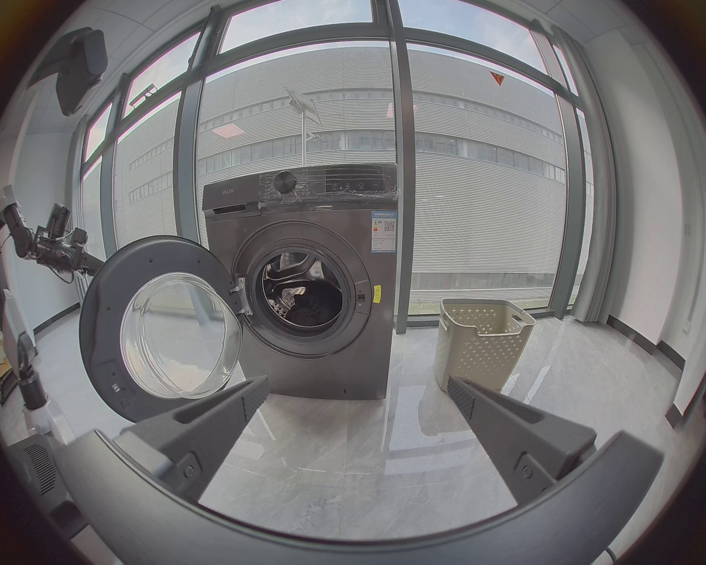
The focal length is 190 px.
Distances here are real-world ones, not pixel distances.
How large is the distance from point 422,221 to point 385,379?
83.6 centimetres

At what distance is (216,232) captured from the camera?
497 millimetres

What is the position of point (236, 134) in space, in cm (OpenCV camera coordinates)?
(-75.9, -96.7, 92.9)

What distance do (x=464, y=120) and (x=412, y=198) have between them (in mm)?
620

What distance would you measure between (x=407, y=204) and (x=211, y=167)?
4.280ft

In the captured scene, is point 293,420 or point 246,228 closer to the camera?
point 246,228

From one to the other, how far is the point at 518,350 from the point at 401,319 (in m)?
0.656

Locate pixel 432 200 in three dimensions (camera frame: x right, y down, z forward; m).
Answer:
(0.441, -0.459, 0.977)

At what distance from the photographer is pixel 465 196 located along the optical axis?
37.79 inches

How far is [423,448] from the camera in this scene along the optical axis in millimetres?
482

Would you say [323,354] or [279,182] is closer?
[279,182]

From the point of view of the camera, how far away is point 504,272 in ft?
3.630

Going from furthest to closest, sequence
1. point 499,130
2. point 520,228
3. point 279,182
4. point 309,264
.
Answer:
1. point 520,228
2. point 499,130
3. point 309,264
4. point 279,182

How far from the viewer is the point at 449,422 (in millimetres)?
562

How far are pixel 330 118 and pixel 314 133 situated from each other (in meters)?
0.130

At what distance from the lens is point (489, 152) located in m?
0.858

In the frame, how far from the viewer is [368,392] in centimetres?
66.9

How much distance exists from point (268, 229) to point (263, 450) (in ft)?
2.325

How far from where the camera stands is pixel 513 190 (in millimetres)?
924

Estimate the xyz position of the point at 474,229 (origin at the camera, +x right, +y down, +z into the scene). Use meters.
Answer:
(0.735, -0.323, 1.022)

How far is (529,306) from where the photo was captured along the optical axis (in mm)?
1195

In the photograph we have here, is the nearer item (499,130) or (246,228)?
(246,228)

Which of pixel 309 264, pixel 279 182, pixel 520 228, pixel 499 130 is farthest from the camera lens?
pixel 520 228
